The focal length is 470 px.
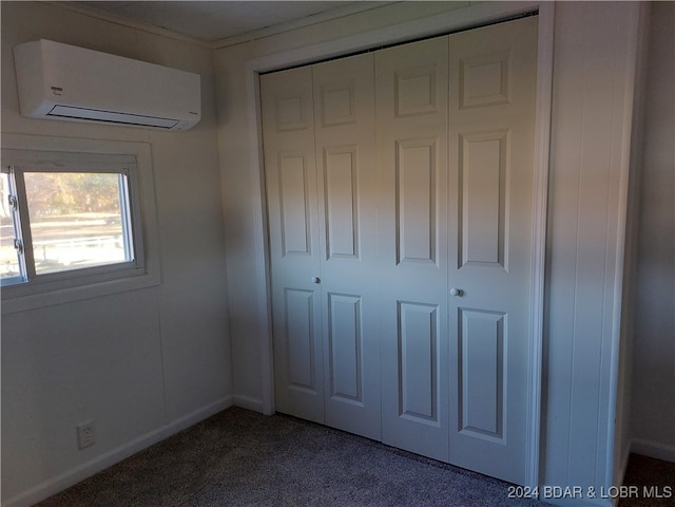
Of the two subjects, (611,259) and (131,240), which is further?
(131,240)

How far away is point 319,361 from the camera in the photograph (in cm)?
271

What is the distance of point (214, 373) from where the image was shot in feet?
9.65

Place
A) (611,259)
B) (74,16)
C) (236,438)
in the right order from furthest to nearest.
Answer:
(236,438), (74,16), (611,259)

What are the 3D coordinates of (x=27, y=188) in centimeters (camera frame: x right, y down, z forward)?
(-134, -28, 204)

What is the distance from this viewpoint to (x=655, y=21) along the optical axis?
2105 millimetres

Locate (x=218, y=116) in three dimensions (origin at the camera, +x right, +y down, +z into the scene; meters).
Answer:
(-0.71, -0.81, 2.81)

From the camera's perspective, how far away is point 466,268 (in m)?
2.13

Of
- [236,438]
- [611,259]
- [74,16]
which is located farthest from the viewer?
[236,438]

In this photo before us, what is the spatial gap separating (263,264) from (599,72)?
189cm

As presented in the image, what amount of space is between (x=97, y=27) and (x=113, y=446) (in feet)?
6.76

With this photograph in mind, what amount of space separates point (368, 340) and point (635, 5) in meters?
1.81

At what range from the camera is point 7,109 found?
6.40ft

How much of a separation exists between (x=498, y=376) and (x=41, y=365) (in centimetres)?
205

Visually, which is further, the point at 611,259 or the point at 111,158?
the point at 111,158

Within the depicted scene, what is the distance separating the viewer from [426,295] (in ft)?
7.43

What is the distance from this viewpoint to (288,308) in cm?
278

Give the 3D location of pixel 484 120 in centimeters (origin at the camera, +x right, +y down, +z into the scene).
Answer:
(63, -57, 203)

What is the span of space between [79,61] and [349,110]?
3.98 feet

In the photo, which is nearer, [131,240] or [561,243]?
[561,243]

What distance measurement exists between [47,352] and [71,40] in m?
1.41

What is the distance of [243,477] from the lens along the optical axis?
2.28m

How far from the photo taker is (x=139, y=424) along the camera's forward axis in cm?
254
